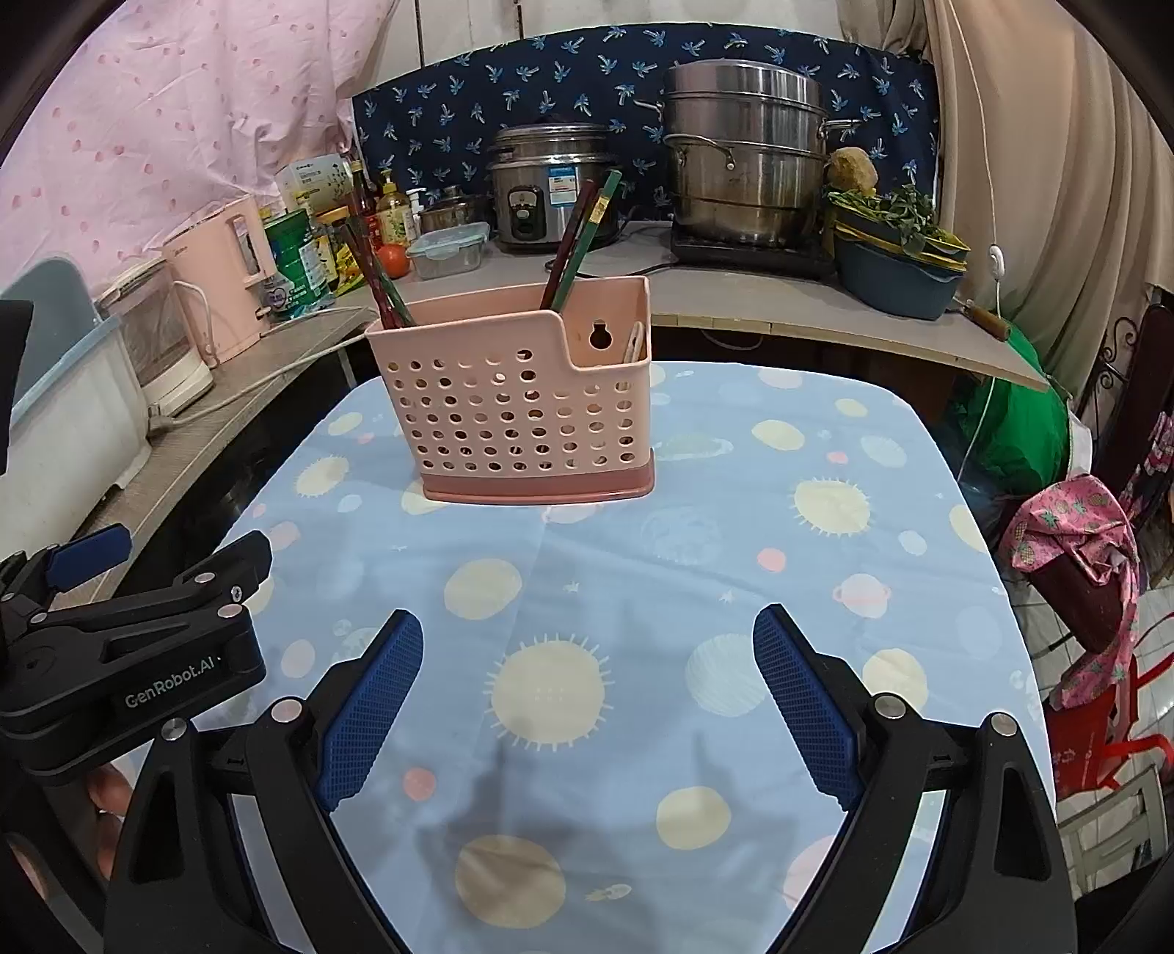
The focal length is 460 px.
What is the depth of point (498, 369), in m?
0.266
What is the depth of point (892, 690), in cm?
19.7
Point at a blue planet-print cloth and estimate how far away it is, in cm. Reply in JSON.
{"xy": [588, 776], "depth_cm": 19.2}
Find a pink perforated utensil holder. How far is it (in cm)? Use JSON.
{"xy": [515, 402], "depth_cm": 28.2}
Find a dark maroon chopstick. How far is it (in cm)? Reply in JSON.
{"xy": [580, 207], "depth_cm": 25.0}
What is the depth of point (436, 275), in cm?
72.3
